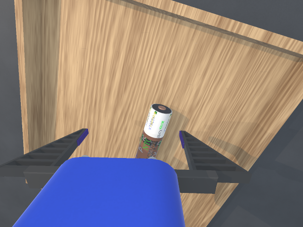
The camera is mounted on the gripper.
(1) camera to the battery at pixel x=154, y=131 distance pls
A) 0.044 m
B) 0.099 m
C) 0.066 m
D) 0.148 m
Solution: D
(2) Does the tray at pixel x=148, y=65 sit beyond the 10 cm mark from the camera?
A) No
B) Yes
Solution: B
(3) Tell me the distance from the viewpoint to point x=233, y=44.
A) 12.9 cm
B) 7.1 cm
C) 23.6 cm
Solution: A
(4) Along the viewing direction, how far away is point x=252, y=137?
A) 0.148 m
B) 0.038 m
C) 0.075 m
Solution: A
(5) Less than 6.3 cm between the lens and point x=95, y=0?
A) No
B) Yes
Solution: A
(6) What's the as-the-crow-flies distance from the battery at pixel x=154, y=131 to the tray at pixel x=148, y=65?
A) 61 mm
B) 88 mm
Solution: A
